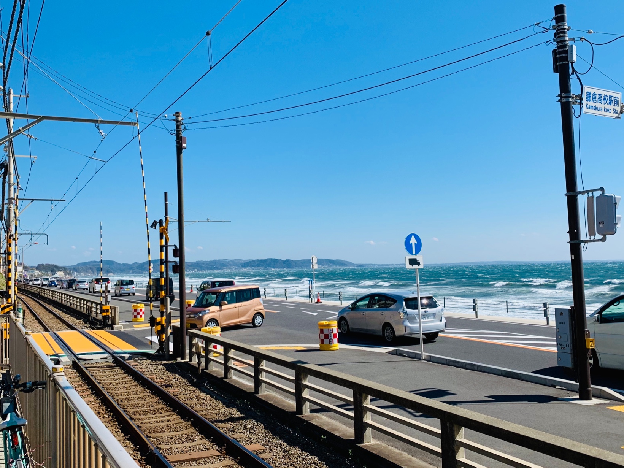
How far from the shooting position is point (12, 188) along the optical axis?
30.4 meters

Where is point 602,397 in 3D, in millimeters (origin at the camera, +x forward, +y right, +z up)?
(9929, 5071, -2862)

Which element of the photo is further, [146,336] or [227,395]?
[146,336]

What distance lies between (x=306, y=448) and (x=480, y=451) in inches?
112

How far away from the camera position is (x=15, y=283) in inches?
832

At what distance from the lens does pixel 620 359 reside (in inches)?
452

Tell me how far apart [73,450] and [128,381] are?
32.3 ft

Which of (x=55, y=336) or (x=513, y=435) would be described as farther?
(x=55, y=336)

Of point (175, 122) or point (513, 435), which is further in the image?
point (175, 122)

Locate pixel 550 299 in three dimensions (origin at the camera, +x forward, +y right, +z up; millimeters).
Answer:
(55745, 23617, -6415)

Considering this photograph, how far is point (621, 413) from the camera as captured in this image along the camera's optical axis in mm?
8923

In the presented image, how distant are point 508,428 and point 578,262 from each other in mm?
5770

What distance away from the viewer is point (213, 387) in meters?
11.9

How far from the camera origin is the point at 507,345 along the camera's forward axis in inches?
662

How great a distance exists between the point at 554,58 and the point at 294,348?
1093 centimetres

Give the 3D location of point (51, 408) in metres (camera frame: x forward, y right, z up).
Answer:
(4.45, -2.07, -1.39)

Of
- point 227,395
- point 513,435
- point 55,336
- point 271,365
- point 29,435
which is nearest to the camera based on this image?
point 513,435

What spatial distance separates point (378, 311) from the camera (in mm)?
18438

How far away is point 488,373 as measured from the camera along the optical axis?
12318 mm

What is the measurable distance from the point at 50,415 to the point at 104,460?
5.83 feet

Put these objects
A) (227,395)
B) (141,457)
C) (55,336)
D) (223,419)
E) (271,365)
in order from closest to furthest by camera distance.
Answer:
(141,457) < (223,419) < (227,395) < (271,365) < (55,336)

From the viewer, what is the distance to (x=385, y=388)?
6739mm

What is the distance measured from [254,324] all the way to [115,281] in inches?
2240
